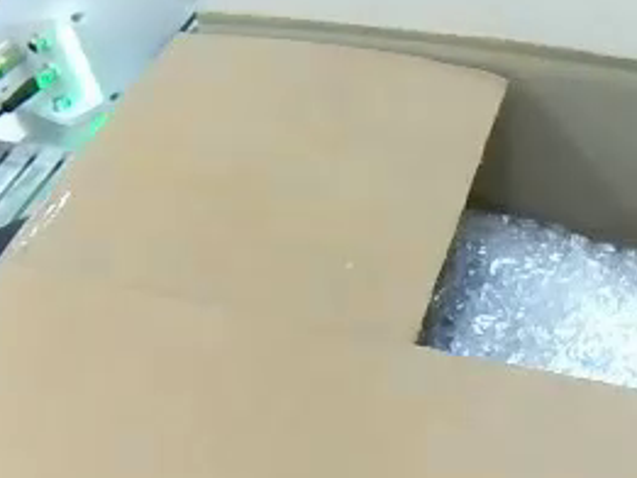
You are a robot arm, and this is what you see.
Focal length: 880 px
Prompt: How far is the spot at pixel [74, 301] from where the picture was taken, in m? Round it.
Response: about 0.22 m

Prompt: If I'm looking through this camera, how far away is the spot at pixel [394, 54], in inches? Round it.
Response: about 12 in

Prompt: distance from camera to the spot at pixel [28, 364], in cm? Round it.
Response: about 21 cm

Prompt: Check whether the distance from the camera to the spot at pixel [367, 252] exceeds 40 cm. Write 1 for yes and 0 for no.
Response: 0

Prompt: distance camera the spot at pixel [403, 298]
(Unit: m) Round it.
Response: about 0.22 m

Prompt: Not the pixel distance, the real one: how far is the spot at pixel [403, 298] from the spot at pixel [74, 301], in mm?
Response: about 84 mm

